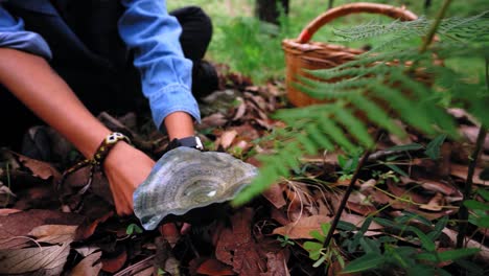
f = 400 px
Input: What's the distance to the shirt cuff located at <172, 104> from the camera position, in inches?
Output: 27.0 inches
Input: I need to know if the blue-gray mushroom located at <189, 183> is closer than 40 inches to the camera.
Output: yes
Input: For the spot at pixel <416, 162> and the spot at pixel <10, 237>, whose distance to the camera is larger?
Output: the spot at pixel <416, 162>
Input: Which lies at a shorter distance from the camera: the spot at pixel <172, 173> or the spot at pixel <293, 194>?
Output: the spot at pixel <172, 173>
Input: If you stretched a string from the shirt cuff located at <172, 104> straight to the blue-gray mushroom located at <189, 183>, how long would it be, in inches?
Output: 9.6 inches
